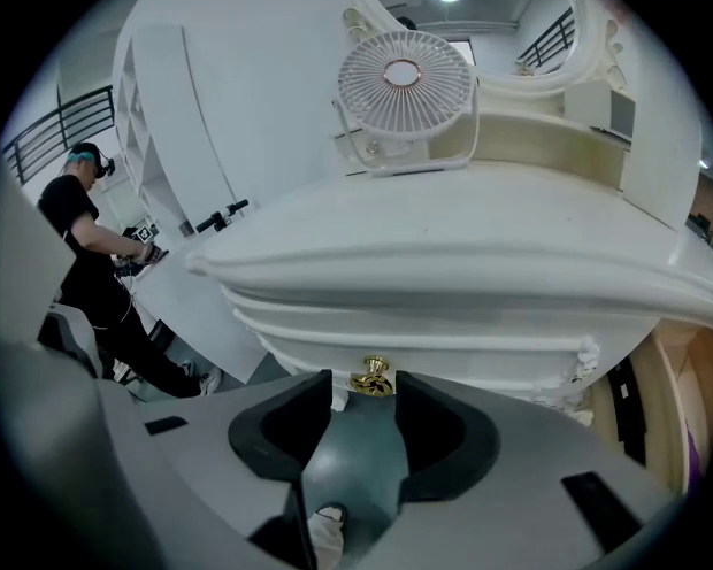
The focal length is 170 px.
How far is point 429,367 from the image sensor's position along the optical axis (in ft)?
0.383

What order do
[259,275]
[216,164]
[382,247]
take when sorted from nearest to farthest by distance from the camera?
[382,247] → [259,275] → [216,164]

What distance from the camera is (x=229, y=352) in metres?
0.765

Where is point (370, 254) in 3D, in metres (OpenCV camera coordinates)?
(0.005, -0.011, 0.060)

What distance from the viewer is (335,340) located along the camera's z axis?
0.118 m

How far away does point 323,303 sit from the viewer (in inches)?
4.27

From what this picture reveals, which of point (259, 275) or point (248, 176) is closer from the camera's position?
point (259, 275)

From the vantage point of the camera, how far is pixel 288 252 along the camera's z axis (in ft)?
0.247

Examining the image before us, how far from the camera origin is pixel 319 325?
0.118 meters

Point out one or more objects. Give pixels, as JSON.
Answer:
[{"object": "small gold knob", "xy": [372, 377]}]

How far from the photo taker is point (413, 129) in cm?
13.6

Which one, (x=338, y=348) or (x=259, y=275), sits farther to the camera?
(x=338, y=348)

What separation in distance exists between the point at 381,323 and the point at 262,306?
0.094m

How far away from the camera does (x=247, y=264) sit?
86 mm

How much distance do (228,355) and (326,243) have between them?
1.041 meters

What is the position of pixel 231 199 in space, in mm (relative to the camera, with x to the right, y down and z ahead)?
(-570, -392, 652)

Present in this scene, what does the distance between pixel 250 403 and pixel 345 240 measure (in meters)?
0.079
